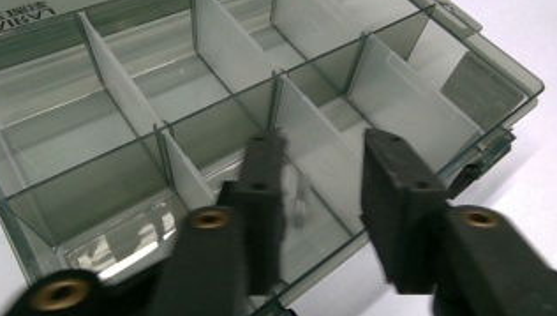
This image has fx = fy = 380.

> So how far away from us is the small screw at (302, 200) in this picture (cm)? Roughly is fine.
16
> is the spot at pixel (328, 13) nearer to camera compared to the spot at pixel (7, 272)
No.
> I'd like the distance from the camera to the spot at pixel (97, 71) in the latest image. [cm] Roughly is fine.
17
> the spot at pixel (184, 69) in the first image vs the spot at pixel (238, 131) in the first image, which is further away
spot at pixel (184, 69) in the first image
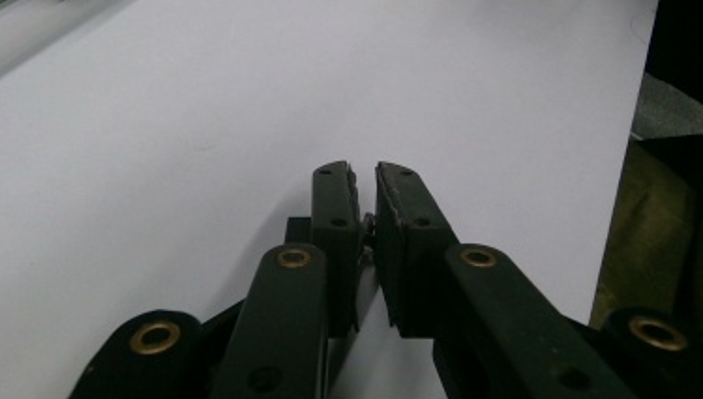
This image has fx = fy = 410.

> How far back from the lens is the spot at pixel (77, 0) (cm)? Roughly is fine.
13
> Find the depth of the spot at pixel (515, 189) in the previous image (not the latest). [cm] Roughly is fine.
18
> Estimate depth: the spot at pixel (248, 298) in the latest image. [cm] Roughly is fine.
6
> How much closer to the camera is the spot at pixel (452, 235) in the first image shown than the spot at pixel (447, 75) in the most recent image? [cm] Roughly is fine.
9
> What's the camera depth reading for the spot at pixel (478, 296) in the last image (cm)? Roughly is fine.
6
